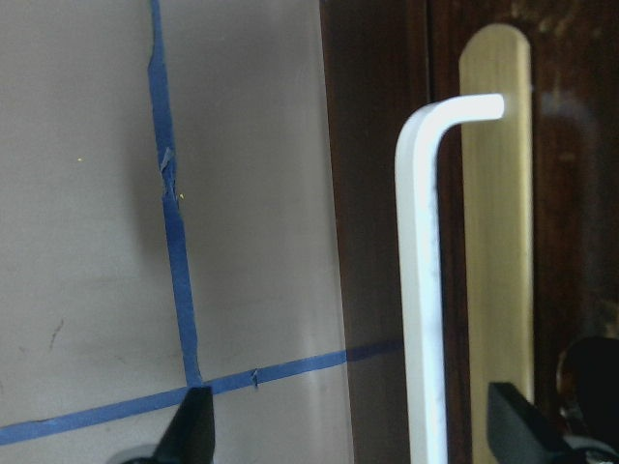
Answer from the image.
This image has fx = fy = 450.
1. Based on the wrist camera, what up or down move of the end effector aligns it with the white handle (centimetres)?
Shift 9.0 centimeters up to line up.
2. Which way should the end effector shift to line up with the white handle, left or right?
Confirmed: right.
